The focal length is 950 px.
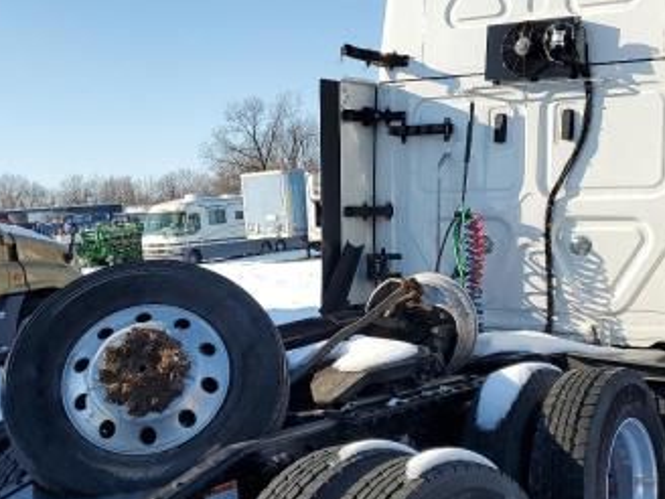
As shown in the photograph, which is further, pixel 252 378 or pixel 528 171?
pixel 528 171

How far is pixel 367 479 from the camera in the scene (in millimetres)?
2648

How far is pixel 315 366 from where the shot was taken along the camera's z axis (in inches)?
154

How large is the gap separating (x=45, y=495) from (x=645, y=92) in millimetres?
3620

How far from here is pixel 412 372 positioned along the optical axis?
4.00 metres

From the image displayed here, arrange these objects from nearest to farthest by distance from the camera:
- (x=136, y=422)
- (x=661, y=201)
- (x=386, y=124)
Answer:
(x=136, y=422), (x=661, y=201), (x=386, y=124)

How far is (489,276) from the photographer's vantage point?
5524 mm

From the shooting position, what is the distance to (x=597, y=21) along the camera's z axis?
5147mm

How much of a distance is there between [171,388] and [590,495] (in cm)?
166

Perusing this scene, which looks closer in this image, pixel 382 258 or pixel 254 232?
pixel 382 258

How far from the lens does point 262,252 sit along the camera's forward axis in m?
37.8

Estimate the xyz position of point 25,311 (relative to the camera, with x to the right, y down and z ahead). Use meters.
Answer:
(-3.52, 0.72, 11.09)

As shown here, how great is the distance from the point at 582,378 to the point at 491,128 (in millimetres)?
1957

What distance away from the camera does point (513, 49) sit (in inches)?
208

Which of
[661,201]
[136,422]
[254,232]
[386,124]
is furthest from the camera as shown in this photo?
[254,232]

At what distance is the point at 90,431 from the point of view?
120 inches

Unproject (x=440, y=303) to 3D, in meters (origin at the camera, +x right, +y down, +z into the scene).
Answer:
(0.51, 0.25, 4.41)

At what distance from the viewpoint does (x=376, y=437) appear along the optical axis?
11.9 ft

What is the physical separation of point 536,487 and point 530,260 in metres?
1.99

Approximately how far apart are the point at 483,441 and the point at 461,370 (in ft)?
2.44

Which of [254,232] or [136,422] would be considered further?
[254,232]

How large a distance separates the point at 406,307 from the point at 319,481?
1.86m

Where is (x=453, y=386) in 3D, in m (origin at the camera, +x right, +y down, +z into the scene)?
(0.52, 0.59, 4.02)
